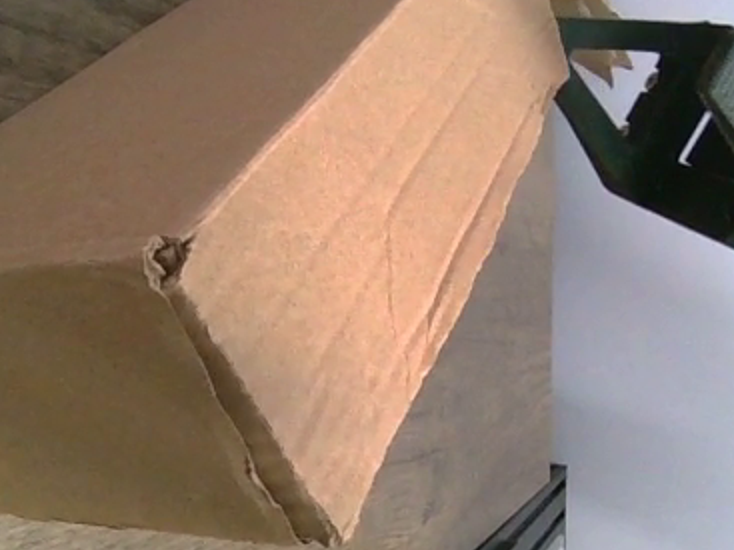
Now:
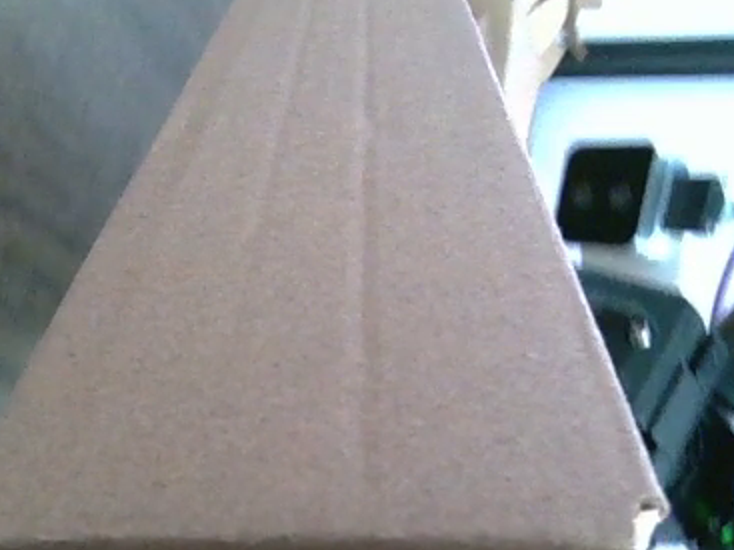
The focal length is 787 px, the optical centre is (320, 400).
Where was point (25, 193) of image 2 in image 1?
out of view
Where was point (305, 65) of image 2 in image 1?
out of view
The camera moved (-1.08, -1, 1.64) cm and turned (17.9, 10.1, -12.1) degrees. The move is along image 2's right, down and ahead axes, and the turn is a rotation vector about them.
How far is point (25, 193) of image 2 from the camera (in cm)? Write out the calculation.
In image 1: out of view, so can't triangulate
Depth by eye ~ 18.3 cm
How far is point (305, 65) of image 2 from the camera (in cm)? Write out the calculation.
In image 1: out of view, so can't triangulate
Depth by eye ~ 12.2 cm
